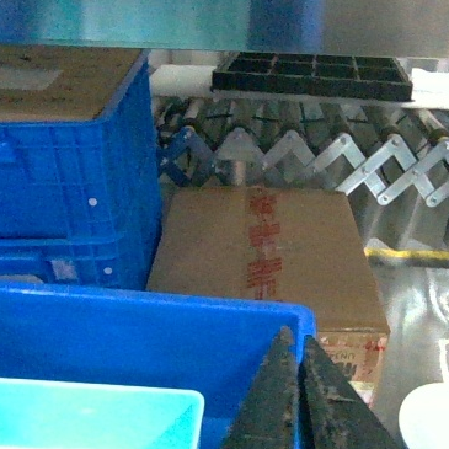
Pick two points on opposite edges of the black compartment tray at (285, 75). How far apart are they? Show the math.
Actual size ≈ 46.5 cm
Edges: (214, 72), (411, 82)
Size in pixels = √((411 - 214)² + (82 - 72)²) = 197 px
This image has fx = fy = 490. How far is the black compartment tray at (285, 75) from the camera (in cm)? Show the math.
Depth = focal length × actual size / size in pixels = 490 × 46.5 / 197 = 115.7 cm
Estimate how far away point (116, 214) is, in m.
0.658
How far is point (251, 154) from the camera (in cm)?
108.0
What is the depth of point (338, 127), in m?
1.112
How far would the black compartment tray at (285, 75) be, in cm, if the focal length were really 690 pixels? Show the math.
Depth = focal length × actual size / size in pixels = 690 × 46.5 / 197 = 162.9 cm
